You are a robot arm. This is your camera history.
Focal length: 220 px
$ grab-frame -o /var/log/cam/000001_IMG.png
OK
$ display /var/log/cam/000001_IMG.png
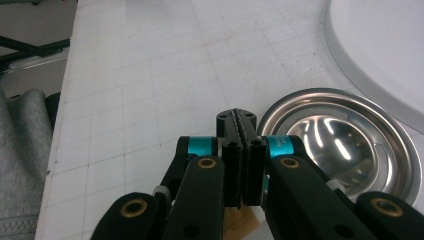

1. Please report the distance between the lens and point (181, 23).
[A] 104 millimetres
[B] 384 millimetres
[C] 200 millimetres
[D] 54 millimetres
[C] 200 millimetres
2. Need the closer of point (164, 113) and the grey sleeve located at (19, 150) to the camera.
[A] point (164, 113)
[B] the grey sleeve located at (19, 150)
[A] point (164, 113)
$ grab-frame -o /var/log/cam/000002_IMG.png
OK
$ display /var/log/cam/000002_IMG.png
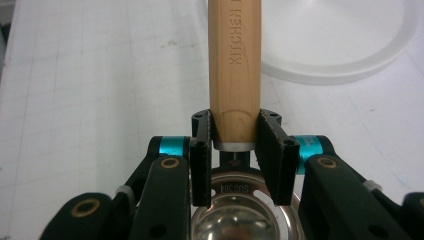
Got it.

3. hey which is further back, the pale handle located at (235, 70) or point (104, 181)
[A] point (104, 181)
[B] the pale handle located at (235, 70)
[A] point (104, 181)
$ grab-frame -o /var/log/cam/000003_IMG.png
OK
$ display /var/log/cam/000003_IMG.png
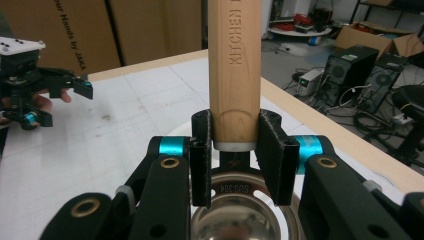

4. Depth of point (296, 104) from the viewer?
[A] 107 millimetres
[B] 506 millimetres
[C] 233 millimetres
[B] 506 millimetres
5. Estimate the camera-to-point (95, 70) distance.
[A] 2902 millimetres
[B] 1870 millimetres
[B] 1870 millimetres
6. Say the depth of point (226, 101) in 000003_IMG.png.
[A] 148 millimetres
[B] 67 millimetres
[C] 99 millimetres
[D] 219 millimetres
[C] 99 millimetres
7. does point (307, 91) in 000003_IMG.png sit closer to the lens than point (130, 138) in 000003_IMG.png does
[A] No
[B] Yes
[A] No
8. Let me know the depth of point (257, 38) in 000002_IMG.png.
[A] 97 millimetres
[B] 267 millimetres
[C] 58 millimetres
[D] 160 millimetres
[A] 97 millimetres
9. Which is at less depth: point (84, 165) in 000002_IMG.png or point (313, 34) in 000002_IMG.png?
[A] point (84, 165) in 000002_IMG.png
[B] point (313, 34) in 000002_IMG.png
[A] point (84, 165) in 000002_IMG.png
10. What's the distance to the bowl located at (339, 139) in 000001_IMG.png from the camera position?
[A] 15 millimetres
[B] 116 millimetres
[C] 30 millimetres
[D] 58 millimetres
[B] 116 millimetres
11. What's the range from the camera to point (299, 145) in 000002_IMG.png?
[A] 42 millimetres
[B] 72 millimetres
[B] 72 millimetres
